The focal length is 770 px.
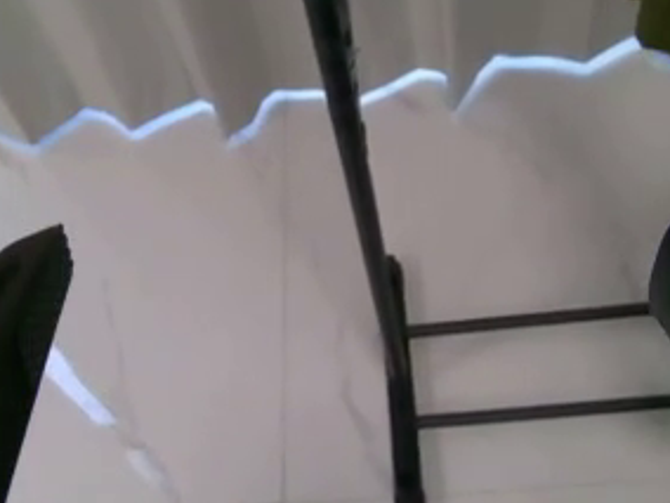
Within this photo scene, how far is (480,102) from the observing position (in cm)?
142.2

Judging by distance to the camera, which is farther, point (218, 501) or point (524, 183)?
point (524, 183)

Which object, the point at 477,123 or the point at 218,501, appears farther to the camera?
the point at 477,123

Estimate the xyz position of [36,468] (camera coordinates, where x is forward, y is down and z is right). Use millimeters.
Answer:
(1110, 325, -446)

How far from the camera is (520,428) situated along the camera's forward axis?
3.500 feet

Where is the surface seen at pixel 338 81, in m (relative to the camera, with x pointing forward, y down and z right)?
(0.590, -0.129, 0.002)

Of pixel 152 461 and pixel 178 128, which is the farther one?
pixel 178 128

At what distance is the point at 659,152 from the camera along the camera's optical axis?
1304mm

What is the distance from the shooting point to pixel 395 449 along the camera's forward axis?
104.8cm

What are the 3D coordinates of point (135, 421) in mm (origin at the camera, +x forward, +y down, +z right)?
(1145, 260, -304)

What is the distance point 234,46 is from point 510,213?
0.559 m

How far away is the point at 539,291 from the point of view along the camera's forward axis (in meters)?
1.188

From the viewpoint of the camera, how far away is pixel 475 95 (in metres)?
1.432

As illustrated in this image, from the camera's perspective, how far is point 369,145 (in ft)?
4.548

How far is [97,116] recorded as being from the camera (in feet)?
4.933

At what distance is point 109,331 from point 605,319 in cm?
77.5

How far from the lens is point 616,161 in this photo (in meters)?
1.303

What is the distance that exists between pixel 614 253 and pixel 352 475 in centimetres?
53.3

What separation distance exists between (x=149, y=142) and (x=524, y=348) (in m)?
0.795

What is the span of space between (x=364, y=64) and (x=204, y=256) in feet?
1.513

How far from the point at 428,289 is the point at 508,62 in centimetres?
50.3
